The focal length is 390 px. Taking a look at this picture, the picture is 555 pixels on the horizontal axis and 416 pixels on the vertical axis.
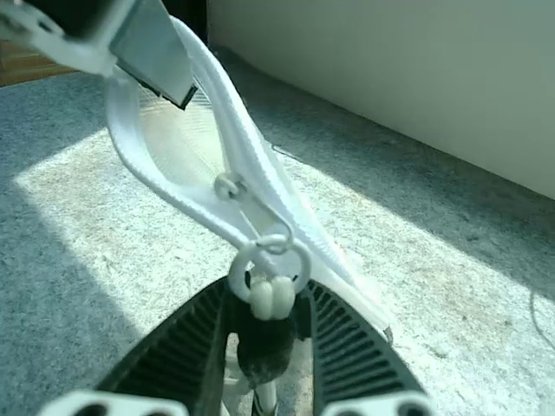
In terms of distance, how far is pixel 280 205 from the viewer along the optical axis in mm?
135

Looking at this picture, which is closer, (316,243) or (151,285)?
(316,243)

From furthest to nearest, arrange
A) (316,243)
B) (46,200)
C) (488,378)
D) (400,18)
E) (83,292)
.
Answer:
1. (400,18)
2. (46,200)
3. (83,292)
4. (488,378)
5. (316,243)

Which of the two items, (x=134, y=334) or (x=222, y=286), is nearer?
(x=222, y=286)

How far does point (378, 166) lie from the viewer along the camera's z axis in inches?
17.63

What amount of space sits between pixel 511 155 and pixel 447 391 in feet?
0.988

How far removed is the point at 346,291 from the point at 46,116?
48.3cm

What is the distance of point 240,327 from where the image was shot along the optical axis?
0.121m

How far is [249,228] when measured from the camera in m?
0.133

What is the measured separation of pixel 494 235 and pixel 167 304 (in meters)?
0.294

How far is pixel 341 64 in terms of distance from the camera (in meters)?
0.551

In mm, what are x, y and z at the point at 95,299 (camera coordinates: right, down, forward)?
(-133, 63, 273)

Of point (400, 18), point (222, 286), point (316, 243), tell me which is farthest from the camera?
point (400, 18)

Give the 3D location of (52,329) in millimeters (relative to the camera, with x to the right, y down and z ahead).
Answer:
(-150, 78, 251)

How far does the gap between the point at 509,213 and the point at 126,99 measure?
385 millimetres

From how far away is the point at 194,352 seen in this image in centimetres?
9.3

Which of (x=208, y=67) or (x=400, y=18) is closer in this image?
(x=208, y=67)

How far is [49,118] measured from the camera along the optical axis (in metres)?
0.479

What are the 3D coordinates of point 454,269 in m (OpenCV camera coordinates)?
(0.139, 0.051, 0.325)

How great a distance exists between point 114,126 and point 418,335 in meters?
0.233

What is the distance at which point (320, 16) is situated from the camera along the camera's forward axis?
54.3 centimetres

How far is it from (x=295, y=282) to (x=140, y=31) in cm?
9.2

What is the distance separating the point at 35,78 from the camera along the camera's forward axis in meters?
0.580
